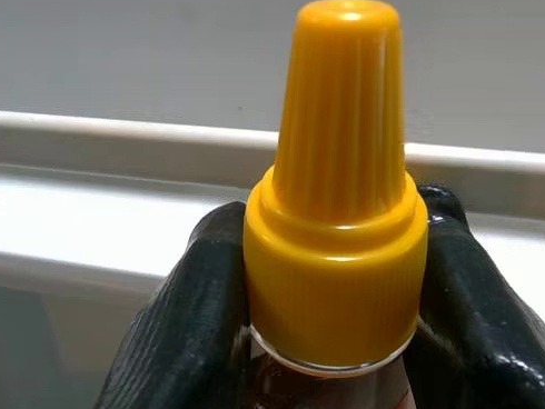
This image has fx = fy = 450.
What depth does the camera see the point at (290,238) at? About 0.062 m
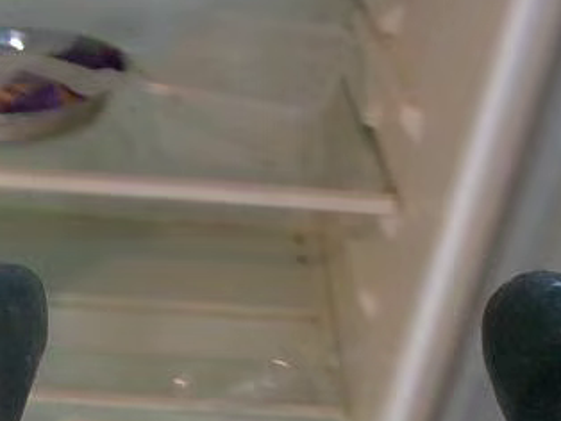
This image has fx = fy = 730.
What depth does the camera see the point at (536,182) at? About 0.283 m
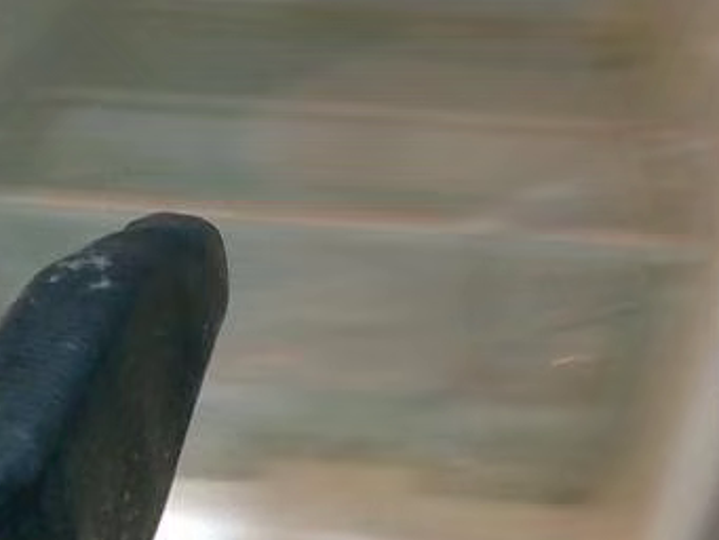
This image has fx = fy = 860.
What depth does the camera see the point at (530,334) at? About 0.449 m
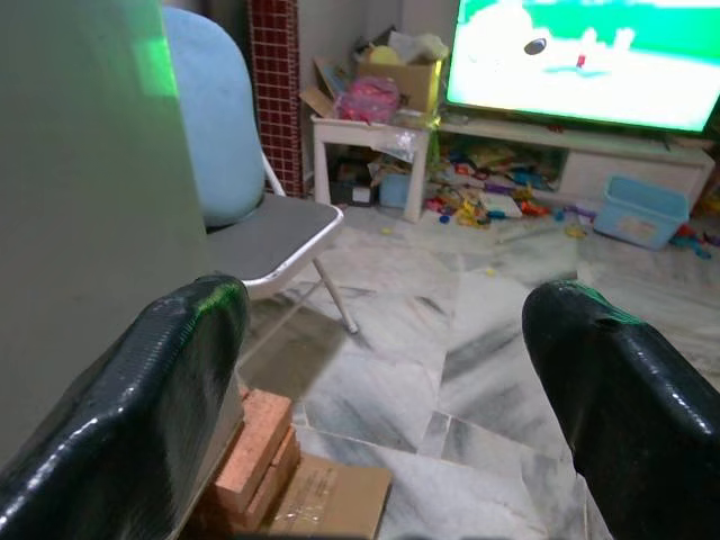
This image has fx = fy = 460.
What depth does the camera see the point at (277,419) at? About 0.866 m
